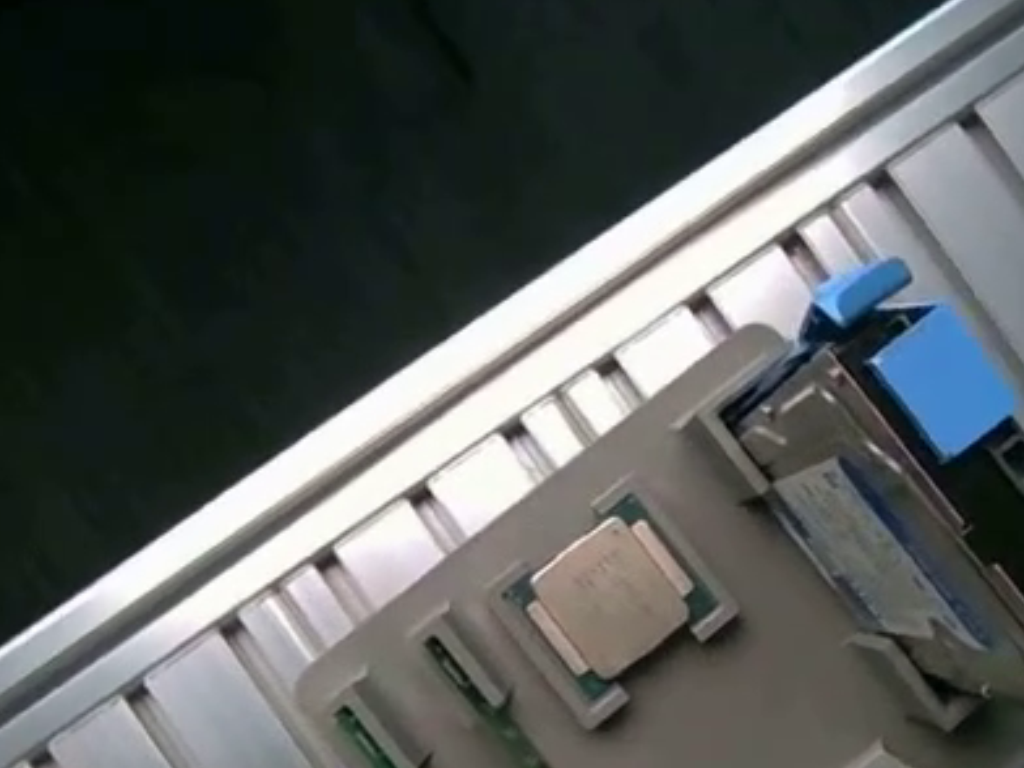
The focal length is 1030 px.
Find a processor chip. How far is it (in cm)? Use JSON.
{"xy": [609, 602], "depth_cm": 33.5}
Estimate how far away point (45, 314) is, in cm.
120.0
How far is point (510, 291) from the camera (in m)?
1.21
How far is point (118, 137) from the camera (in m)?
1.22
